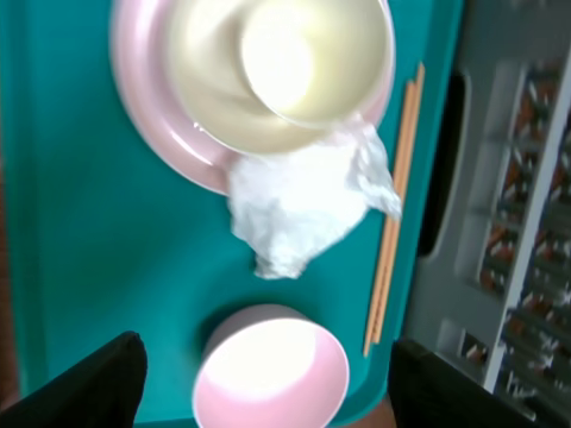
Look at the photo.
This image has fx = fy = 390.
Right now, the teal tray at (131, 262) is 8 inches from the gripper tips.
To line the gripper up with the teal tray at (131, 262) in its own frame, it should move 4 inches left and 3 inches down.
